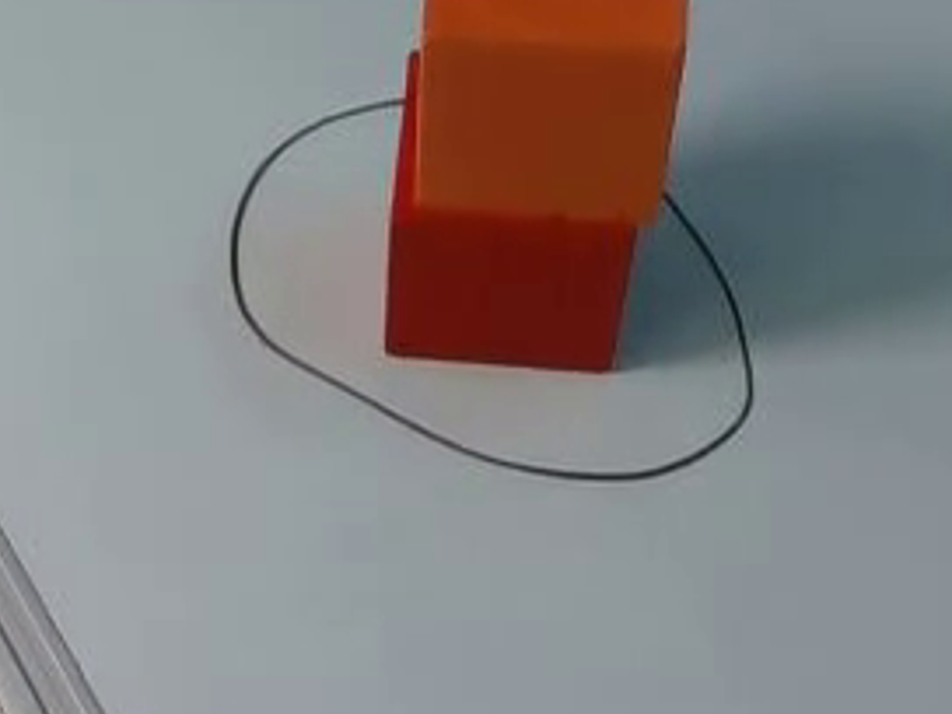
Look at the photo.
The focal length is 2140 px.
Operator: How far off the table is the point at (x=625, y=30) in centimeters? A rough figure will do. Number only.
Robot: 10
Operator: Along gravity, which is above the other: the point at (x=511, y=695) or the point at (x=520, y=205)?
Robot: point at (x=520, y=205)
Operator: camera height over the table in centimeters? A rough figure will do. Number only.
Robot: 38
